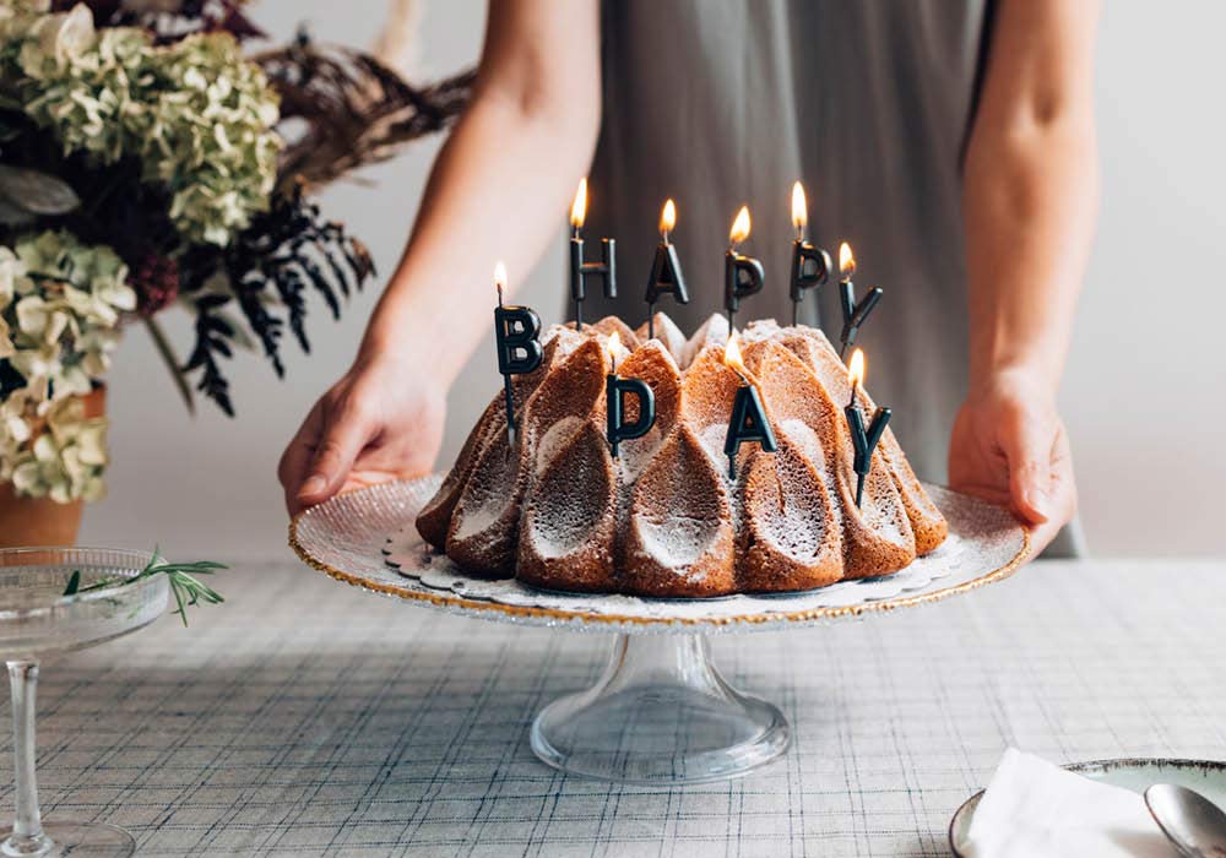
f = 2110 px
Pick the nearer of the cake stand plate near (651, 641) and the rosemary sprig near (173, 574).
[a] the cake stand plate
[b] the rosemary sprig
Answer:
[b] the rosemary sprig
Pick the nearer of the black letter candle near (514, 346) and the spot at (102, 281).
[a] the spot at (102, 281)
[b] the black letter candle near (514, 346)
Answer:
[b] the black letter candle near (514, 346)
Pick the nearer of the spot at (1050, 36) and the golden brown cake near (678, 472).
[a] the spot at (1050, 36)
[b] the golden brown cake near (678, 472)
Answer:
[b] the golden brown cake near (678, 472)
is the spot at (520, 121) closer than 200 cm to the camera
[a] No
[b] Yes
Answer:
[b] Yes
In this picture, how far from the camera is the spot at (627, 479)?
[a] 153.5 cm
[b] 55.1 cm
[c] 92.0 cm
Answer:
[c] 92.0 cm
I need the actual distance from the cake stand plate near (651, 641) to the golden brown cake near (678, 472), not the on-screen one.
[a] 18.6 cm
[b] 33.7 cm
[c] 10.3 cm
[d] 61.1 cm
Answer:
[c] 10.3 cm
